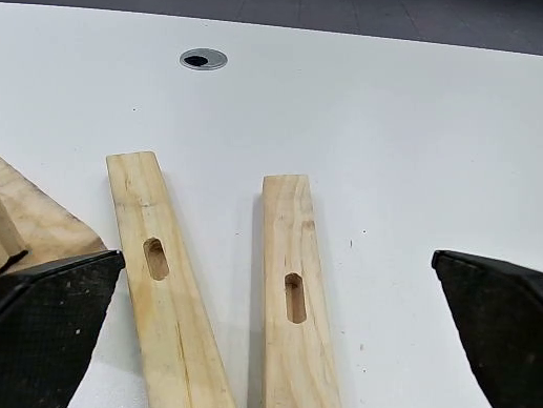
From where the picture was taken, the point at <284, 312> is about 0.167 m away.
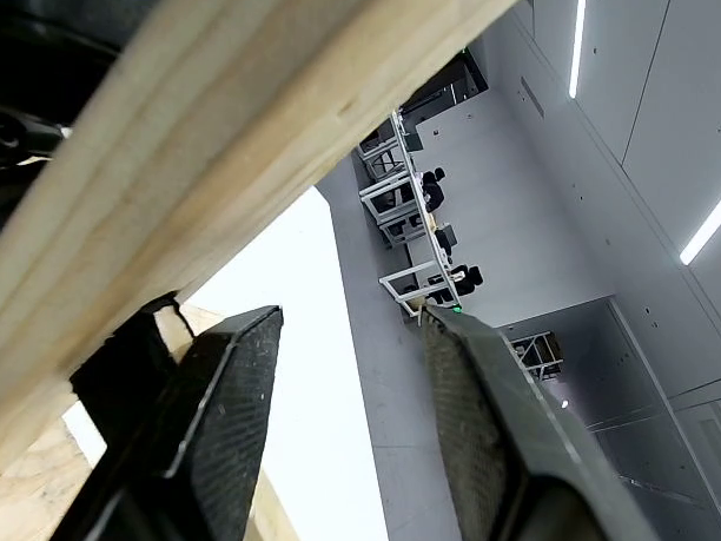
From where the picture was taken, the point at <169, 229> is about 0.066 m away.
